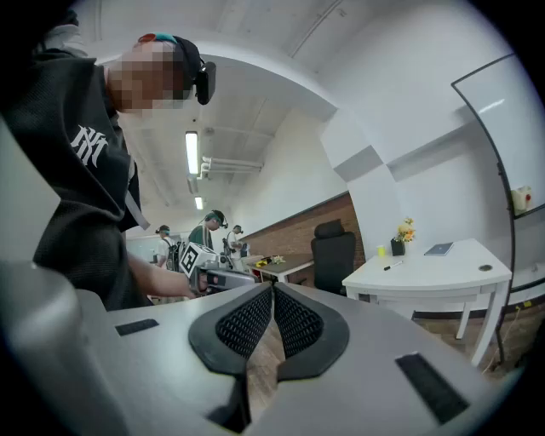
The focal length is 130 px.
Q1. dist the surface at (277,112) to the surface at (308,301)? Measure in metres. Number only.
A1. 2.56

Q2. I'm trying to tell which is farther from the camera, the surface at (343,163) or the surface at (308,196).
A2. surface at (308,196)

Q3. What is the depth value of the surface at (266,239)? Measure in metres. Number only.
A3. 3.17

